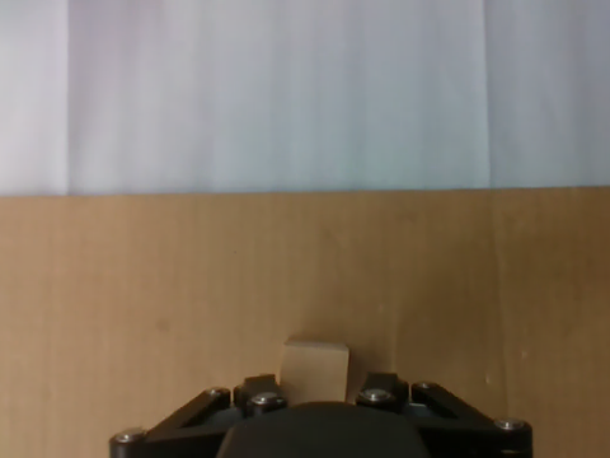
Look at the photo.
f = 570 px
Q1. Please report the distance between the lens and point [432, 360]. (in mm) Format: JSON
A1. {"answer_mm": 278}

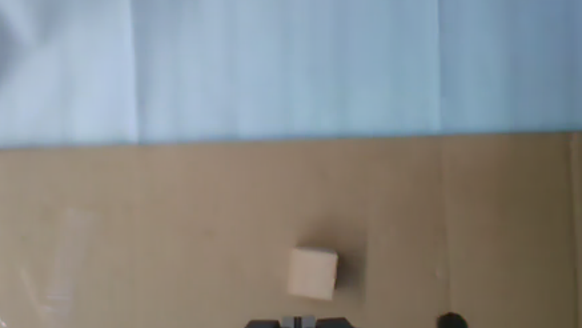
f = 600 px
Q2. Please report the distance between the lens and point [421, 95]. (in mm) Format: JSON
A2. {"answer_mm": 420}

